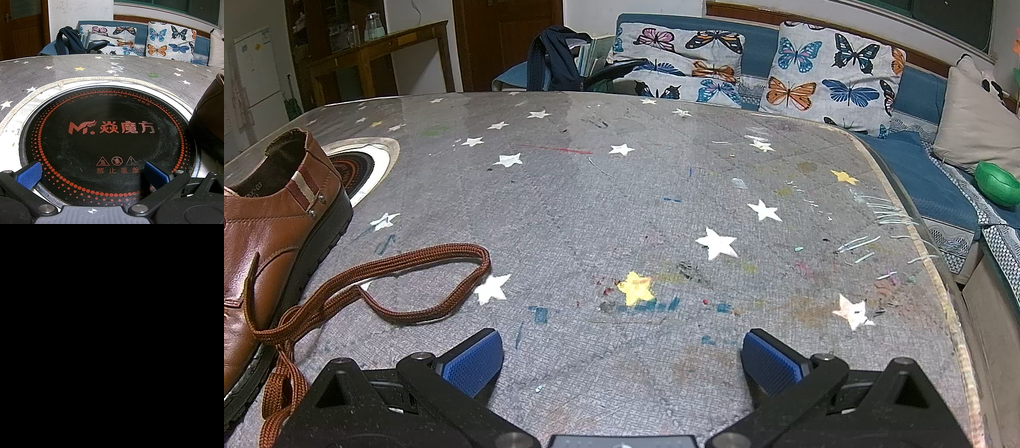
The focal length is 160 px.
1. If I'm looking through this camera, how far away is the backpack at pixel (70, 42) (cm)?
106.4 centimeters.
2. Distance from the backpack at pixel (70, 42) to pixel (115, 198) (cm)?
114.6 centimeters.
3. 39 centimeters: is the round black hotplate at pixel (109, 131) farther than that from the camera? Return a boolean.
False
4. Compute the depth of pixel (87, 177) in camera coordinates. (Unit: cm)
14.4 centimeters.
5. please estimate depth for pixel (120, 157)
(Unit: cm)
16.8 centimeters.
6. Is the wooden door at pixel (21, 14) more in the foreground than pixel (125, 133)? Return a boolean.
False
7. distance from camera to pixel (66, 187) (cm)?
13.1 centimeters.
